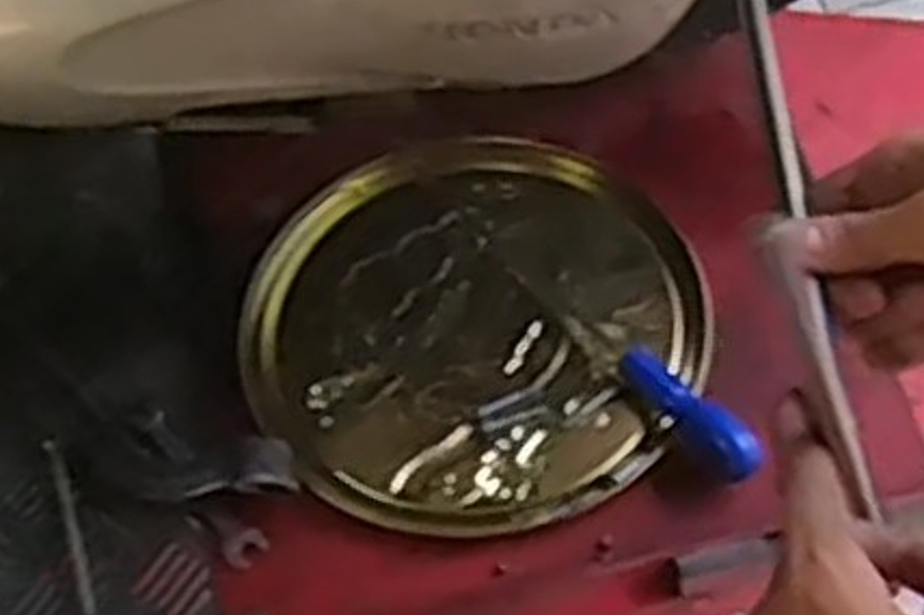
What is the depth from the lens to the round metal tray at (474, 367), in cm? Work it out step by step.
Edge pixels: (236, 337), (715, 337)
True size across the line of sight ≈ 27.5 cm
Apparent size = 715 − 236 = 479 px
Focal length ≈ 1510 px
Distance = focal length × true size ÷ apparent size = 1510 × 27.5 ÷ 479 = 86.7 cm
